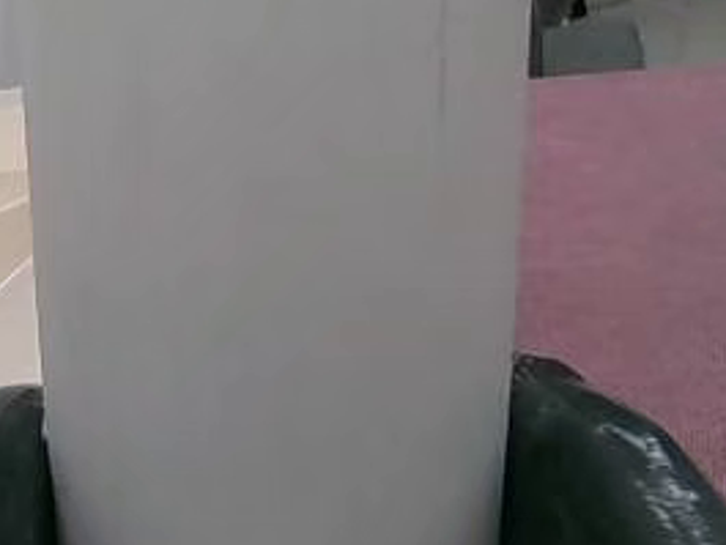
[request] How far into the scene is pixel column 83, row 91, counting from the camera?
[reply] 7.2 cm
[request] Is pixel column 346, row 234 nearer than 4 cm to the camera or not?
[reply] no
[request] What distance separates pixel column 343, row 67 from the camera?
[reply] 7.1 cm
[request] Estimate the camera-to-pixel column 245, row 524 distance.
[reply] 7.5 cm
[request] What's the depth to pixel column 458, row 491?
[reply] 7.9 cm
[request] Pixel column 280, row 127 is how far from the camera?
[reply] 7.1 cm
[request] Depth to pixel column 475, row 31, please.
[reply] 7.3 cm
